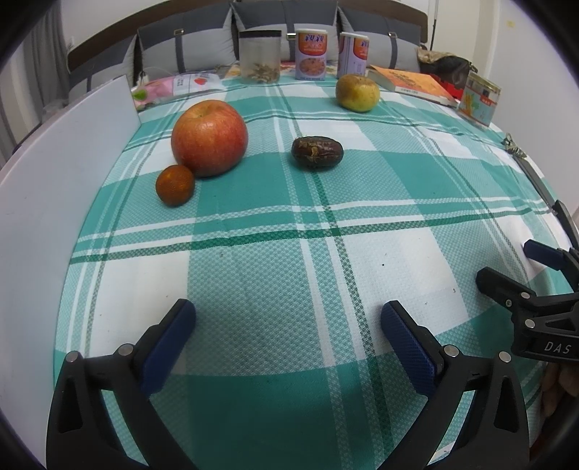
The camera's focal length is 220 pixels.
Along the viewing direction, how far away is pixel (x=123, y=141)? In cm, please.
22.4 cm
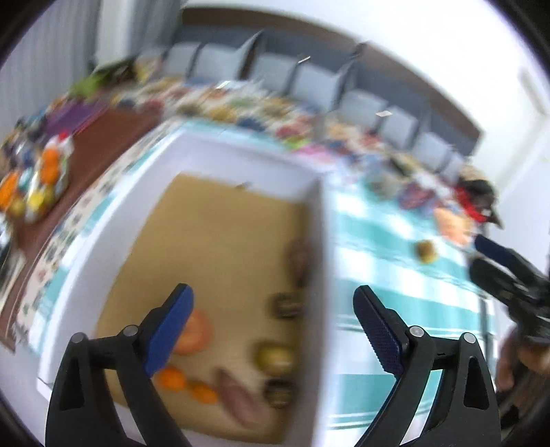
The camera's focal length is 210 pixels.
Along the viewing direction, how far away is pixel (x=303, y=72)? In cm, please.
95.9 cm
